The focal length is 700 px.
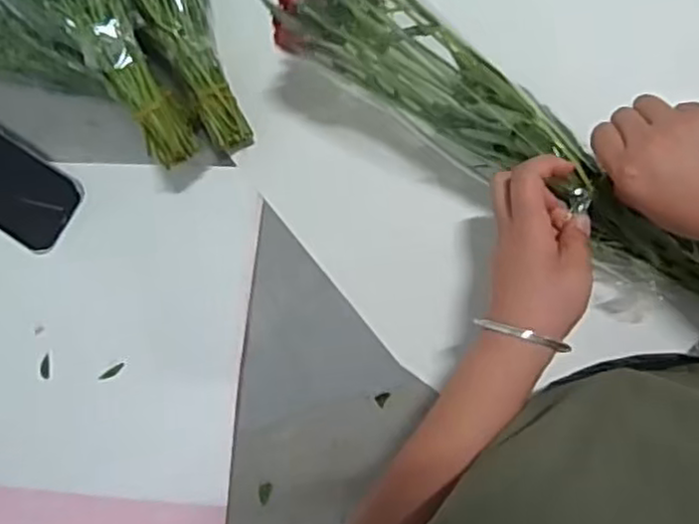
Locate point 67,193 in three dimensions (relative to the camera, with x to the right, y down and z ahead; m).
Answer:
(-0.261, -0.068, 0.695)

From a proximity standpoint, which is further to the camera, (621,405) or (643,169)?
(643,169)

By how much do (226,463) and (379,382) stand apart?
15.2cm

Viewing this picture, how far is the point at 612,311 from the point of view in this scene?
0.572 metres

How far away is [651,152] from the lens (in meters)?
0.429

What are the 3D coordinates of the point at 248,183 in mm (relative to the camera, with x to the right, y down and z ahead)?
(-90, -74, 654)

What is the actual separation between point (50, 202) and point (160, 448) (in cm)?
25.0

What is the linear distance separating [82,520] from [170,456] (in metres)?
0.102

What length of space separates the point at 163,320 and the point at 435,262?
252mm

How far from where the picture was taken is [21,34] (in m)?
0.654

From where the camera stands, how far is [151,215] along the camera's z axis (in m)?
0.673

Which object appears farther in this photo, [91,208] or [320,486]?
[91,208]

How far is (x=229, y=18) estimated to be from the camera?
66.3 centimetres

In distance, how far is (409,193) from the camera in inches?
24.66

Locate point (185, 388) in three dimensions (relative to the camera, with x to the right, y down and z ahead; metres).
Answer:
(-0.140, 0.108, 0.659)

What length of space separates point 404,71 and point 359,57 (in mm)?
37

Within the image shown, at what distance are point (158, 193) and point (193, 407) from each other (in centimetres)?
19.5

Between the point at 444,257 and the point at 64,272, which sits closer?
the point at 444,257

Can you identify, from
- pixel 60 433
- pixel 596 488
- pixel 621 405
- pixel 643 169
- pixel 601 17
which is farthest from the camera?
pixel 60 433

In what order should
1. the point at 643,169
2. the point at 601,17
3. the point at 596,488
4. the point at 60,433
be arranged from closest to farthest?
the point at 596,488 → the point at 643,169 → the point at 601,17 → the point at 60,433

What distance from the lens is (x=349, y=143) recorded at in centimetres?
64.3

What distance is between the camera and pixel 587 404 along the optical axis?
38.9 cm

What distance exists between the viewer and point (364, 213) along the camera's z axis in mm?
636
